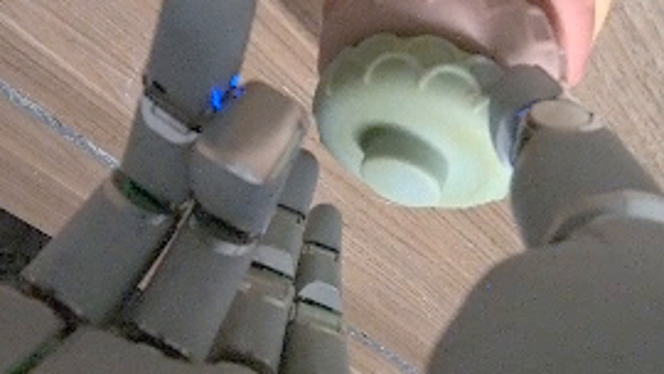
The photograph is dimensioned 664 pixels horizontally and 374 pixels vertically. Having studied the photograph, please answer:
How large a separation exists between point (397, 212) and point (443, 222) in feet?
0.092

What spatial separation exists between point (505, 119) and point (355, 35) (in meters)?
0.049

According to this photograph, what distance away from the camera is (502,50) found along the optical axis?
13.4cm

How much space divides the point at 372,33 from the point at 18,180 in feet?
1.491

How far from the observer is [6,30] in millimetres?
304

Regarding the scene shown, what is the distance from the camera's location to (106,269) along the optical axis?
86 millimetres

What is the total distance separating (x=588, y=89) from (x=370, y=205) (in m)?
0.145

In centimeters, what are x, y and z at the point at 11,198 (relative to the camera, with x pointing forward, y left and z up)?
(52.4, 32.0, -1.1)

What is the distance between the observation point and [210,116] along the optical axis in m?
0.091

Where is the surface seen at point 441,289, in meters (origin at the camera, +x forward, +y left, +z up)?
(0.403, -0.078, -0.070)

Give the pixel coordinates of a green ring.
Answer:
(411,134)

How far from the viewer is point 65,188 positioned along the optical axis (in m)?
0.465

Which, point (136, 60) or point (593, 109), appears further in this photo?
point (136, 60)

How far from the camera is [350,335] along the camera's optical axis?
1.805 ft

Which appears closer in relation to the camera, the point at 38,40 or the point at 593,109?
the point at 593,109

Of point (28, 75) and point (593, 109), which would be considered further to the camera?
point (28, 75)

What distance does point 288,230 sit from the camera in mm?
137

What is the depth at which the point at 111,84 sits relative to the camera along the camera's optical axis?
31.8 cm
